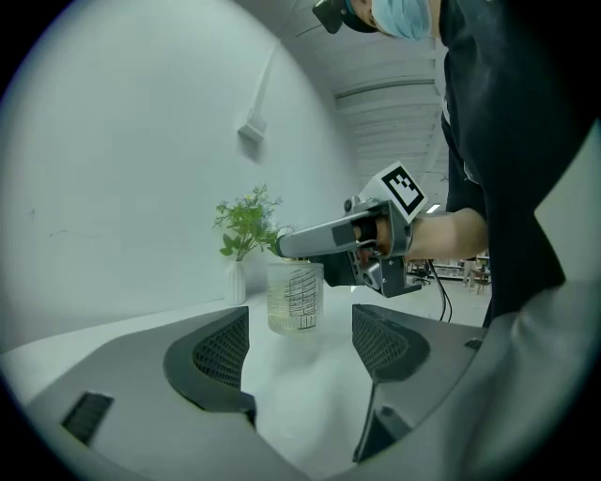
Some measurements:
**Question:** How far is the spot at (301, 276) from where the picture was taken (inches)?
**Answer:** 5.6 inches

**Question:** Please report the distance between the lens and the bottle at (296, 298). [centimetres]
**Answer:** 13.9 centimetres

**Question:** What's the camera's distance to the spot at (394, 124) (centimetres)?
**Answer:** 151.7 centimetres

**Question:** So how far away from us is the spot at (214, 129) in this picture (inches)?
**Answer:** 12.7 inches

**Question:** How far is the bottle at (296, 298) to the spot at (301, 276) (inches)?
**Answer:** 0.9 inches

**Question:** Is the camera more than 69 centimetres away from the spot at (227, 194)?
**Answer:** no

